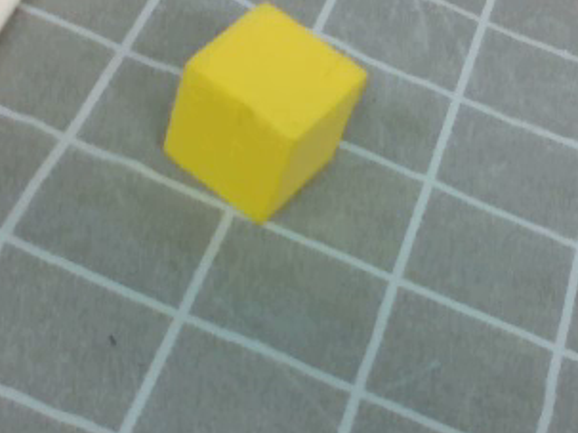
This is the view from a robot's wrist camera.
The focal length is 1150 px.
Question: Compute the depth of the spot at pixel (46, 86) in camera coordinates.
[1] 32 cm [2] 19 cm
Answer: [1] 32 cm

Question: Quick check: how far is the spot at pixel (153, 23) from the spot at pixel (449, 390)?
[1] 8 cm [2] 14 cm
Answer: [2] 14 cm

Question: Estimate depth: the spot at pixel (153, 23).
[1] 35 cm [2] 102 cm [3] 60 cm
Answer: [1] 35 cm

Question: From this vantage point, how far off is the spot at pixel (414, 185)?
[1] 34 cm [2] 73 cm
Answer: [1] 34 cm

